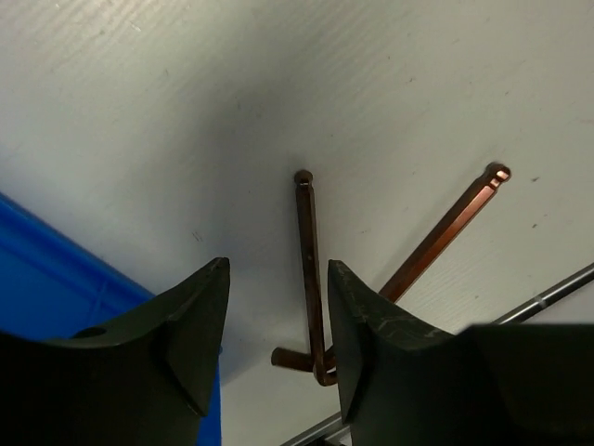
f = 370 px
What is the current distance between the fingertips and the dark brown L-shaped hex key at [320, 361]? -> 0.115 m away.
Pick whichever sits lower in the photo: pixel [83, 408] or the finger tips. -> In the photo, pixel [83, 408] appears lower than the finger tips.
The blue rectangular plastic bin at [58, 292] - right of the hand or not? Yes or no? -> No
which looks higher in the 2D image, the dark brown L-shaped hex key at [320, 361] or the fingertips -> In the 2D image, the fingertips appear higher than the dark brown L-shaped hex key at [320, 361].
